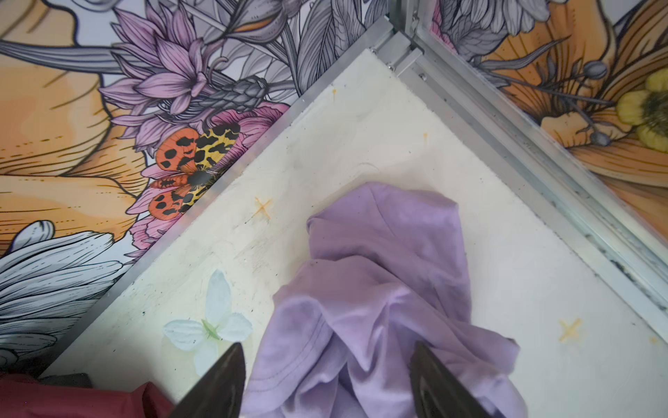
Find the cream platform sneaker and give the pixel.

No cream platform sneaker in this image.

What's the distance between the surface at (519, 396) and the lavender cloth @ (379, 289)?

89 millimetres.

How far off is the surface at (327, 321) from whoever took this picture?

131 millimetres.

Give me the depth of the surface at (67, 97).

158 millimetres.

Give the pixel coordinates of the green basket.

Can't see any green basket.

